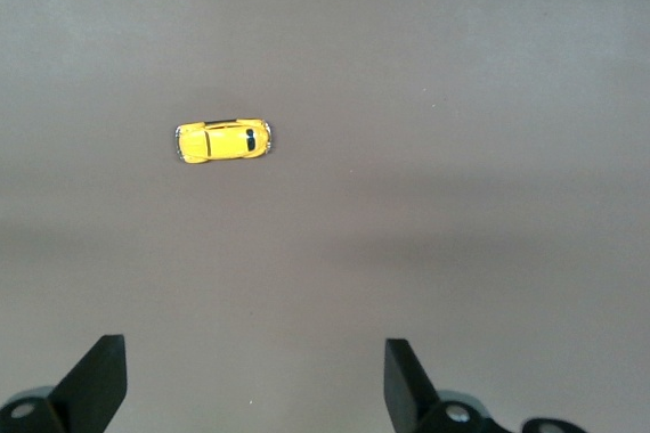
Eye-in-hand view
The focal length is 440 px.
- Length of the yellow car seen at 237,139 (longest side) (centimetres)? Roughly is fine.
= 11
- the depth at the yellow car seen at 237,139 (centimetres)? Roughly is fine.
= 50
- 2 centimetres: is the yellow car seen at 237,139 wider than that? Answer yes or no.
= Yes.
